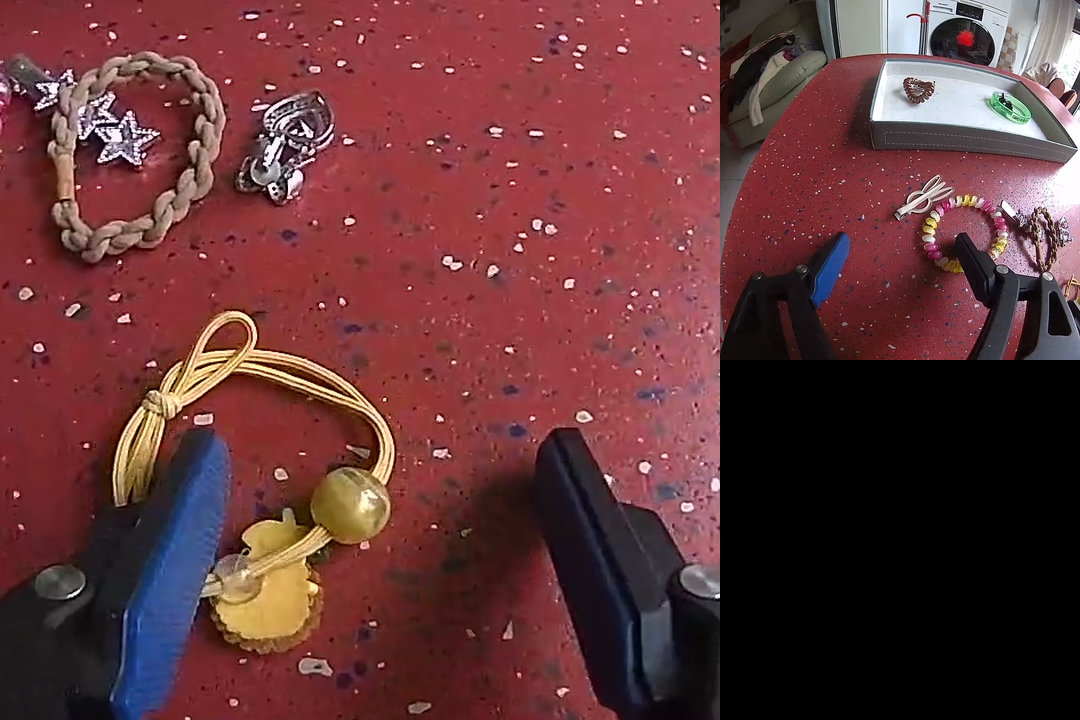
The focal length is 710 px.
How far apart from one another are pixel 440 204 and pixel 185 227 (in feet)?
0.197

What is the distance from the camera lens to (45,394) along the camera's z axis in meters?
0.139

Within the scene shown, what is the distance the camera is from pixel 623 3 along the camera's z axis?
0.200 metres

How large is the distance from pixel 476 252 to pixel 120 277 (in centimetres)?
8.0

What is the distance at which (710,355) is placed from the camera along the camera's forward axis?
0.140 meters

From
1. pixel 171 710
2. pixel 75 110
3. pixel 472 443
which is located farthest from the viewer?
pixel 75 110

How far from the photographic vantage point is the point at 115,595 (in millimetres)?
77

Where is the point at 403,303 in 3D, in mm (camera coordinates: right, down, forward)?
(9, -12, 148)

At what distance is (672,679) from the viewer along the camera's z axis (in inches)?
2.64

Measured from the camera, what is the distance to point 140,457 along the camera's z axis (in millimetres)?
126

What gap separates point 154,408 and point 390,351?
0.158ft

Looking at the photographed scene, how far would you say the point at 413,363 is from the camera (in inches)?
5.56

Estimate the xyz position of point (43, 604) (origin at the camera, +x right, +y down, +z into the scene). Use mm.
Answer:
(-37, 30, 74)

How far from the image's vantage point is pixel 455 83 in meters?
0.181

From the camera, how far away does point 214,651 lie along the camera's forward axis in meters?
0.116

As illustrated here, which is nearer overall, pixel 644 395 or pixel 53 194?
pixel 644 395

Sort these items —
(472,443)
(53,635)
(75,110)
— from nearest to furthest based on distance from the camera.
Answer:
1. (53,635)
2. (472,443)
3. (75,110)

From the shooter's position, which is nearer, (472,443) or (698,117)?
(472,443)

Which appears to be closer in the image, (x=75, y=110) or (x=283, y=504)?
(x=283, y=504)

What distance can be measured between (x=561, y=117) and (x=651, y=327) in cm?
6.5

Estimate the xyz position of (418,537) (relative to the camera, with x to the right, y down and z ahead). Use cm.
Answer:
(1.0, 3.2, 12.5)

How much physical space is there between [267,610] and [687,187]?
0.459 ft

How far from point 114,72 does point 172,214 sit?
50mm
